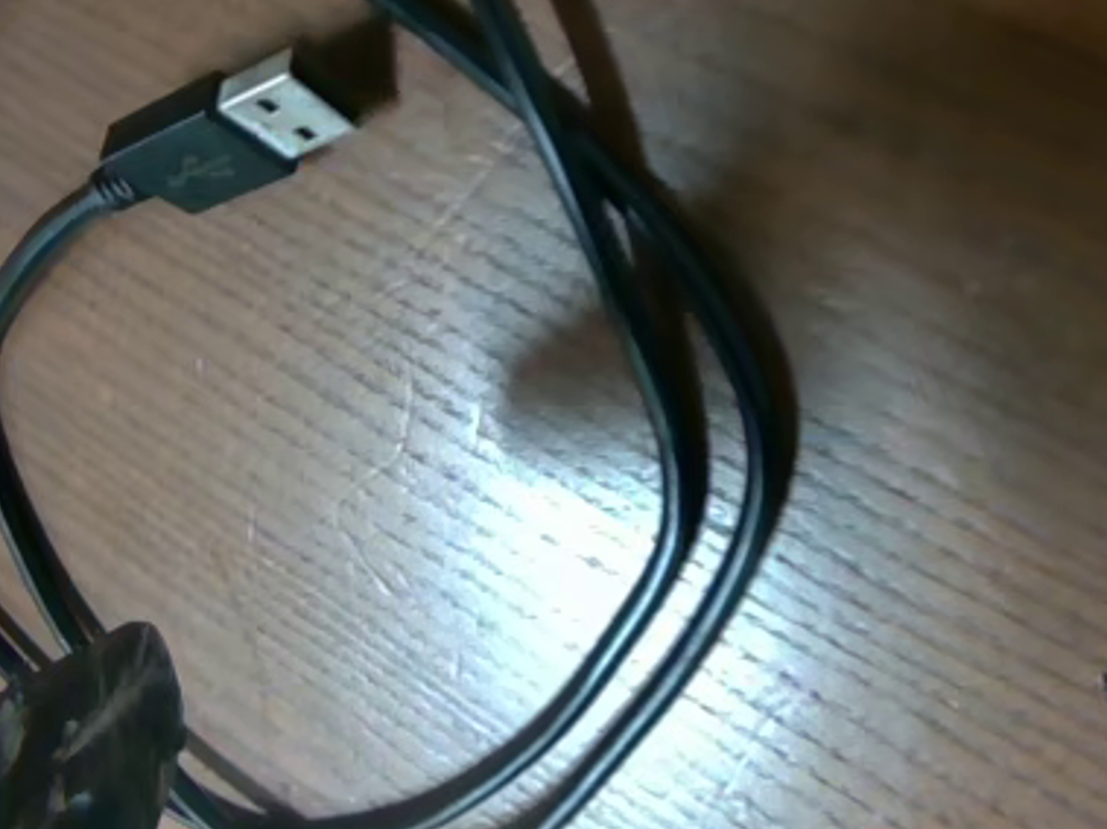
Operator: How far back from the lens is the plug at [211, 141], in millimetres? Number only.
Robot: 117
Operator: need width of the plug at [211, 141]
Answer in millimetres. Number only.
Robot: 15
